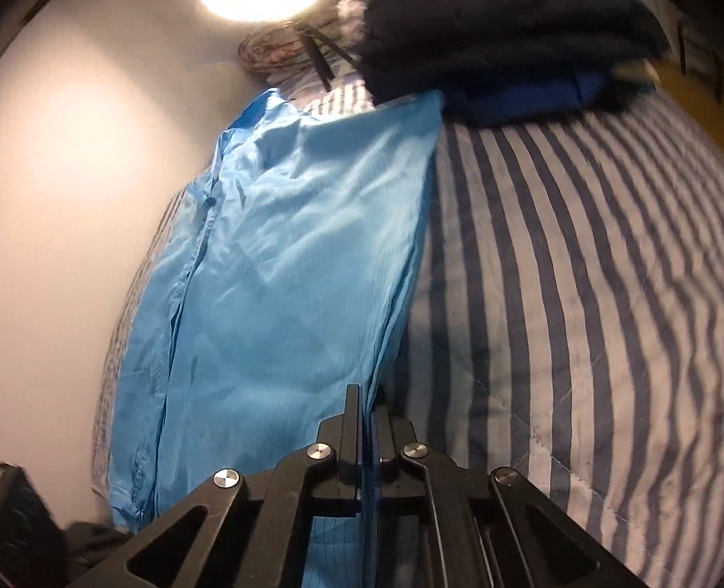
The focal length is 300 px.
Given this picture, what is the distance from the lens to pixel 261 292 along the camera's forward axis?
0.804 feet

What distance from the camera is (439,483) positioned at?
6.1 centimetres

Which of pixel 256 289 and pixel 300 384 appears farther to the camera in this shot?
pixel 256 289

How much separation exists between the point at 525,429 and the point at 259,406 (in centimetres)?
17.1

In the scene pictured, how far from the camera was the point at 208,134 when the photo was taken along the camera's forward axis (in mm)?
744

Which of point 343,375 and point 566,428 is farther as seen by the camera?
point 343,375

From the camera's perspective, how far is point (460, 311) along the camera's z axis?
0.164 meters

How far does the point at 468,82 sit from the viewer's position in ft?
0.606

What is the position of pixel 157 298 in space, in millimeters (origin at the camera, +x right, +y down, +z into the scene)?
(-286, 2, 342)

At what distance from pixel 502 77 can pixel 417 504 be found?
0.267 m

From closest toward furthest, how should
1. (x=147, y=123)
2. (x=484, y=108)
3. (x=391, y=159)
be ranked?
(x=484, y=108) < (x=391, y=159) < (x=147, y=123)

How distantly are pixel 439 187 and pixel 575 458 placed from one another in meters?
0.202

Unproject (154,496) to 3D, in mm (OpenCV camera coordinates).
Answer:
(-215, 205, 193)

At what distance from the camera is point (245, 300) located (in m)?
0.250

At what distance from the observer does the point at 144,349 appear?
0.306 metres

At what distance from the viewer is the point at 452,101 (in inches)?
8.37

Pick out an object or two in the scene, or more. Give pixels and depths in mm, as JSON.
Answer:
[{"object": "light-blue pinstriped garment", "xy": [285, 279], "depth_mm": 238}, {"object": "striped bed cover", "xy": [573, 268], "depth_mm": 135}]
